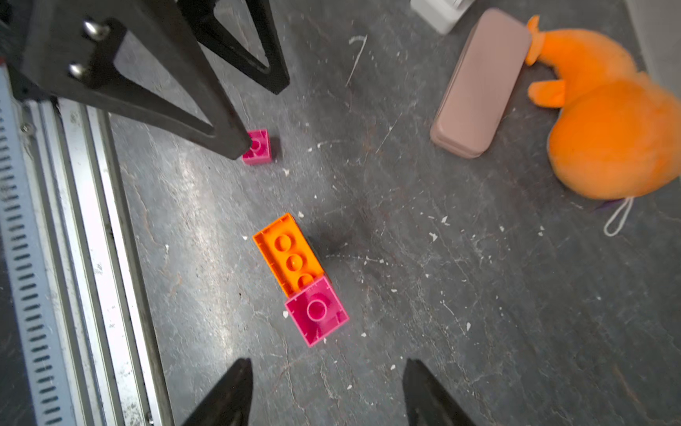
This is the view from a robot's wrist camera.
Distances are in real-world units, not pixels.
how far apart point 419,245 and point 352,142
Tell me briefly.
approx 14.5 cm
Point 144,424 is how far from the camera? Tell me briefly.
28.4 cm.
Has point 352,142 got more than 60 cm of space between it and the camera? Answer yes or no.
No.
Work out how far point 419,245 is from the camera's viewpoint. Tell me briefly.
Depth: 32.9 cm.
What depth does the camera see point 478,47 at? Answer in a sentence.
Its depth is about 32.4 cm.
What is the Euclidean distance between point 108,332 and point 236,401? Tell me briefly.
Just about 32.4 cm.
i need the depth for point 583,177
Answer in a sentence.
It's 29.3 cm away.
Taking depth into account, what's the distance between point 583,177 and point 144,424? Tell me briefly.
approx 54.7 cm
